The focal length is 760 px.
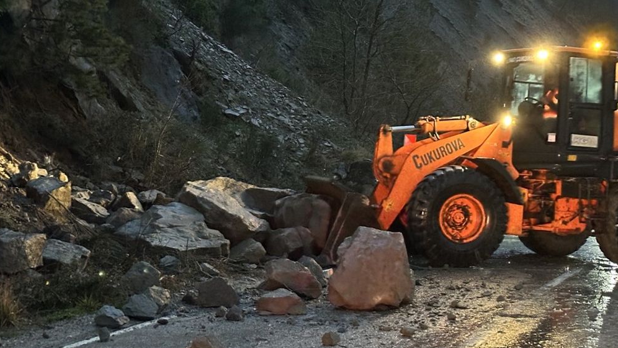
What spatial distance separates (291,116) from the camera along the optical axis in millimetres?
20829

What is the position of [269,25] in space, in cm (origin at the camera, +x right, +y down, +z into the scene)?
(-184, -696, 3562)

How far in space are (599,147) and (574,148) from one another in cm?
41

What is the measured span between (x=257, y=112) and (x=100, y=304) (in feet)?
45.3

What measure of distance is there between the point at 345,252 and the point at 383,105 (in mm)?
21446

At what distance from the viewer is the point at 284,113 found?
68.5 ft

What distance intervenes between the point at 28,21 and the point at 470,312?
932cm

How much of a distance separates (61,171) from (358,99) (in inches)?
665

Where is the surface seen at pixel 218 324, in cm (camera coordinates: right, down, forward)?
(-75, 125, 634)

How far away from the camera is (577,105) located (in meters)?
10.8

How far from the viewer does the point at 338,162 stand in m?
18.8

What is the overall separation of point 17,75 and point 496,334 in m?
9.45

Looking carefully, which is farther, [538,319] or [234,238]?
[234,238]

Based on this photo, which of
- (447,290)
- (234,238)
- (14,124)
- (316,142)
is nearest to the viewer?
(447,290)

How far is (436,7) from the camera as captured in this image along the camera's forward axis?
164 feet

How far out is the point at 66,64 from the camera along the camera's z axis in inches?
514

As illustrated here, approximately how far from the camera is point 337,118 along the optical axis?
2401 centimetres

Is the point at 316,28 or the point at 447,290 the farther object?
the point at 316,28

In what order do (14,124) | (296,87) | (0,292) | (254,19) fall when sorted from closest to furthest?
(0,292)
(14,124)
(296,87)
(254,19)

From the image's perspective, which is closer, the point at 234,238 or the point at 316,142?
the point at 234,238

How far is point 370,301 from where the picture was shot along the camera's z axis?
22.8ft

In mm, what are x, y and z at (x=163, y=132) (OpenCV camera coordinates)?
(-2564, -740, 13489)

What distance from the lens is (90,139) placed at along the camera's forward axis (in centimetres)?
1283
